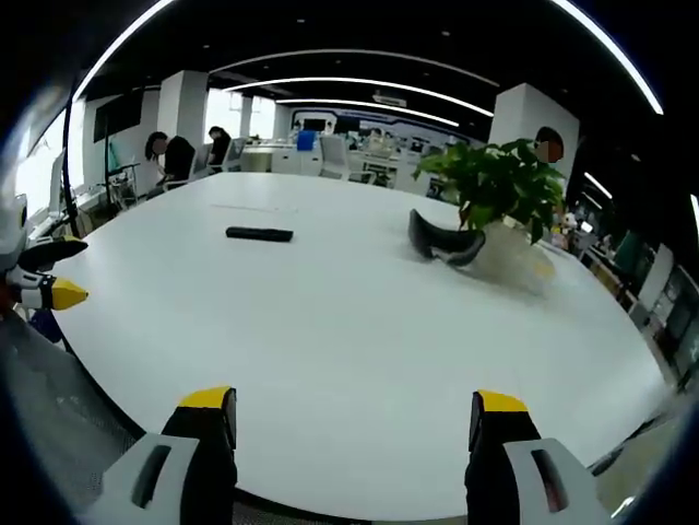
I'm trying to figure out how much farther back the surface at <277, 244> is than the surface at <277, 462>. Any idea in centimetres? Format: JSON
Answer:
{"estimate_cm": 29.4}
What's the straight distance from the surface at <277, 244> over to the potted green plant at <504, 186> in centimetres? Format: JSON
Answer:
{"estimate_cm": 46.7}
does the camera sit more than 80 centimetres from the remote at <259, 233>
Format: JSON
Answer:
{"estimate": false}
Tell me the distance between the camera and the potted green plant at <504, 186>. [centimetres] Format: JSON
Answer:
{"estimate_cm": 35.5}
